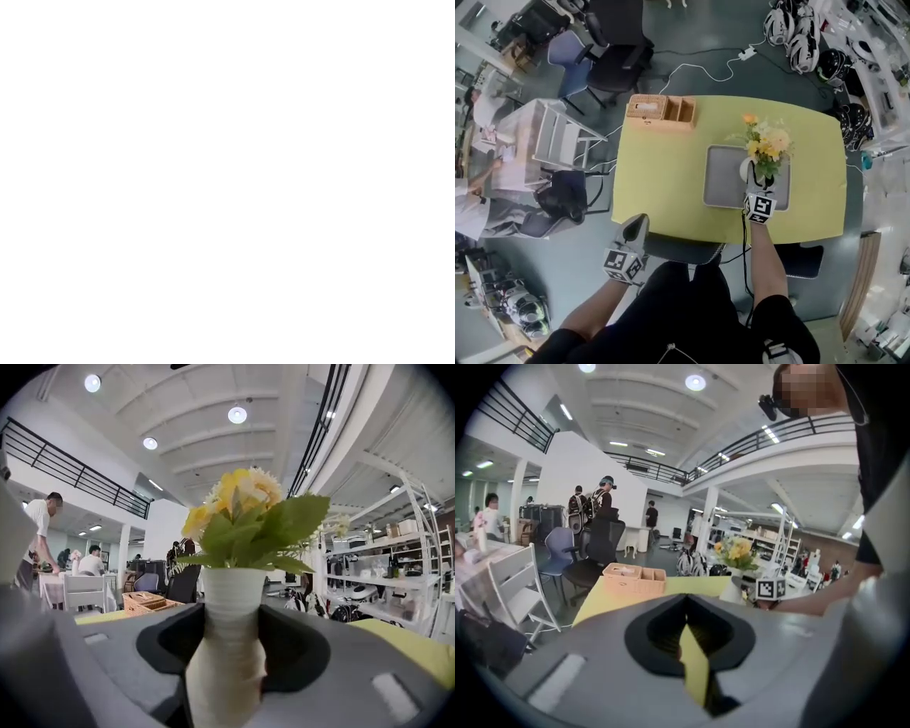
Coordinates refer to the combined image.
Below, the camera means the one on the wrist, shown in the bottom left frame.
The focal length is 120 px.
What's the depth to the spot at pixel column 175, row 487, in feet?

The depth is 19 feet.

How far is the spot at pixel column 147, row 473 from me, looking through this camera, in feet?

Roughly 14 feet from the viewpoint.

which one closer to camera, the spot at pixel column 184, row 584 or the spot at pixel column 180, row 450?

Should be the spot at pixel column 184, row 584.

the depth at the spot at pixel column 326, row 478, in feet?

The spot at pixel column 326, row 478 sits about 5 feet away.

what depth is the spot at pixel column 279, row 478 at
(in feet)

It's 16 feet away.

Given 5.7 feet, is the spot at pixel column 168, row 517 nearer the camera than that?

No.

